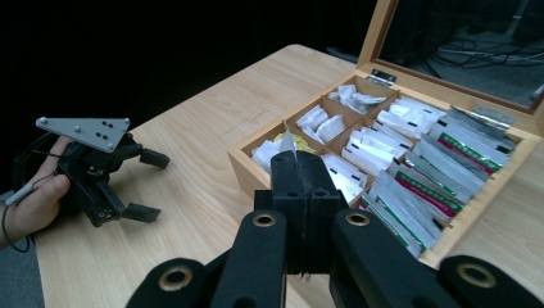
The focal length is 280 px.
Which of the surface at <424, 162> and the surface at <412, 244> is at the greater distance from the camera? The surface at <424, 162>.
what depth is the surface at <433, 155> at Approximately 10.4 inches.
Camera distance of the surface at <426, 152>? Approximately 10.6 inches.
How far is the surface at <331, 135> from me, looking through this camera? Approximately 13.6 inches.
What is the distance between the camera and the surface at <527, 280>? Approximately 10.0 inches.
